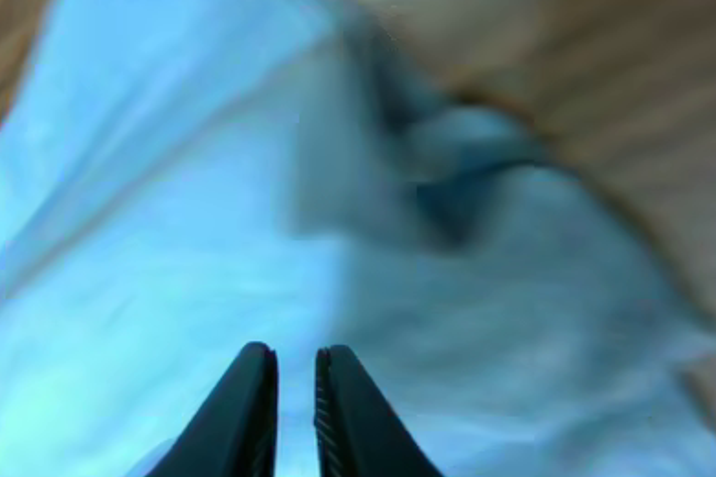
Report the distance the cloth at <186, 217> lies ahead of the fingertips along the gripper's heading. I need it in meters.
~0.058 meters
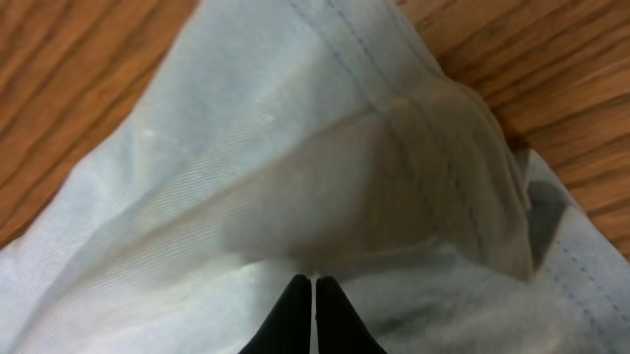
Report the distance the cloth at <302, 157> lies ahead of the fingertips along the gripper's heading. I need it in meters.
~0.015 meters
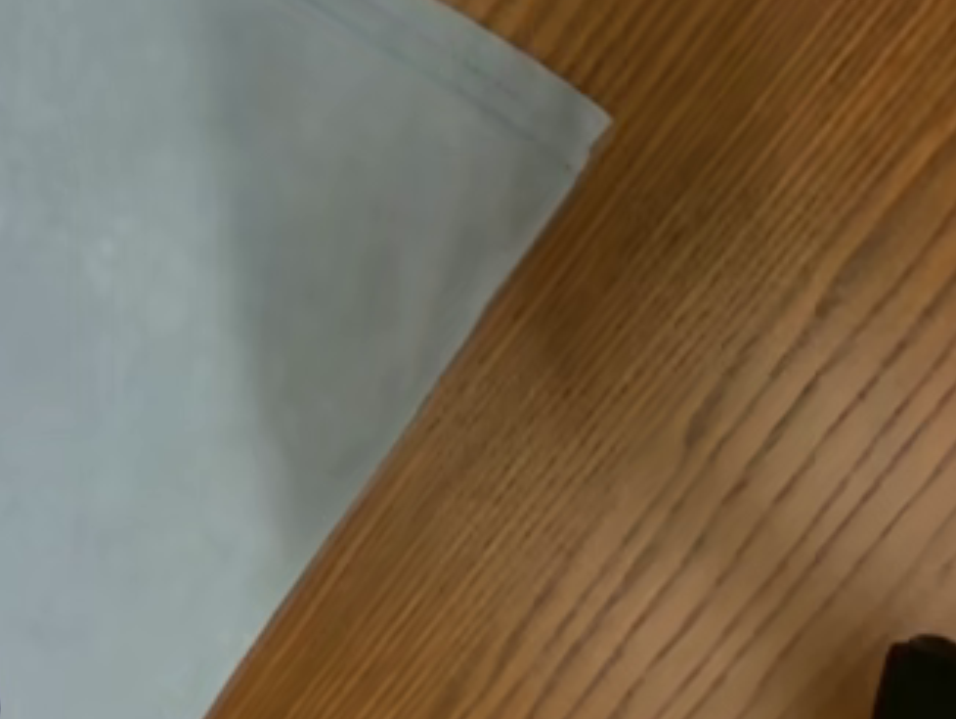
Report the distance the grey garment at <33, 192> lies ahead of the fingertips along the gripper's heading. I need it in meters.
~0.146 meters
